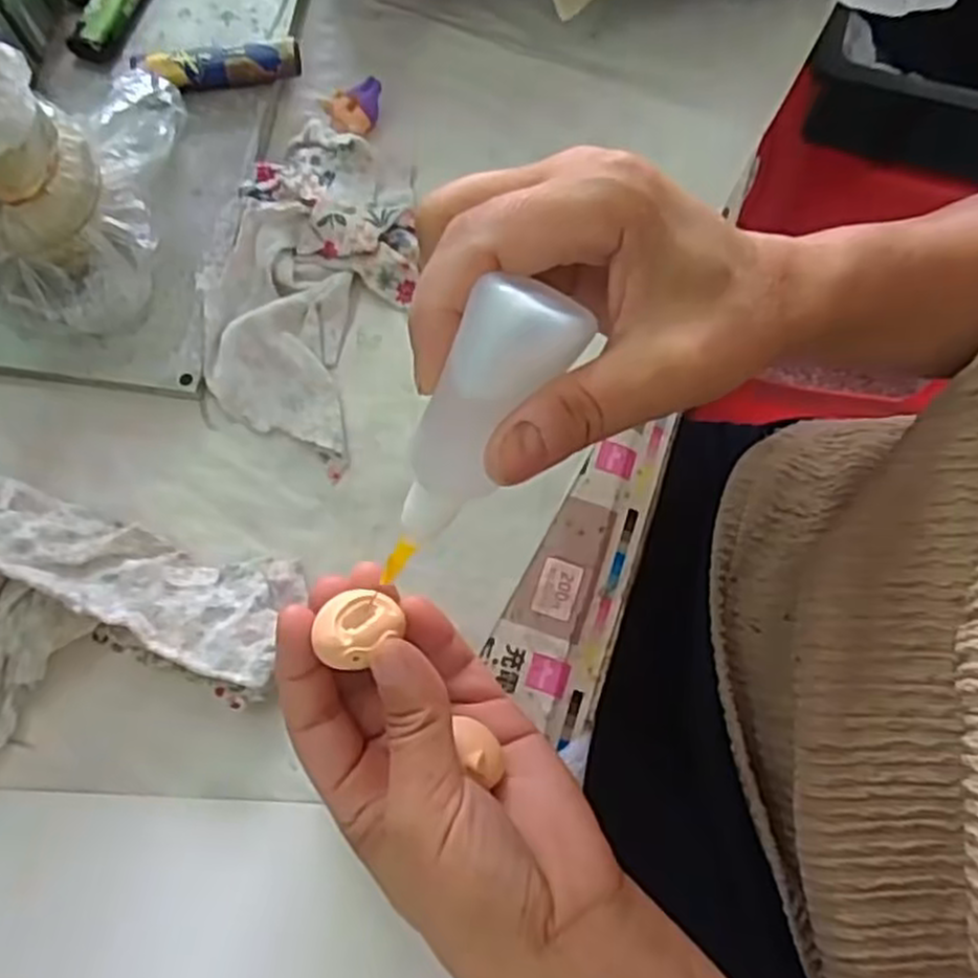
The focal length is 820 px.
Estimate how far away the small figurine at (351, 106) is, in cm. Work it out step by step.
Endpoints: (365, 78), (365, 137)
Real span ≈ 2.8 cm
Span in pixels = 137 − 78 = 59 px
Distance = focal length × real span / span in pixels = 820 × 2.8 / 59 = 38.9 cm
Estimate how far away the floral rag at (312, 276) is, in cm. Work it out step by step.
Endpoints: (361, 136), (251, 429)
Real span ≈ 13.9 cm
Span in pixels = √((361 − 251)² + (429 − 136)²) = 313 px
Distance = focal length × real span / span in pixels = 820 × 13.9 / 313 = 36.4 cm
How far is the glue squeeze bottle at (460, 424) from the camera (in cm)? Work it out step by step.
Endpoints: (568, 296), (381, 583)
Real span ≈ 9.8 cm
Span in pixels = √((568 − 381)² + (583 − 296)²) = 343 px
Distance = focal length × real span / span in pixels = 820 × 9.8 / 343 = 23.4 cm
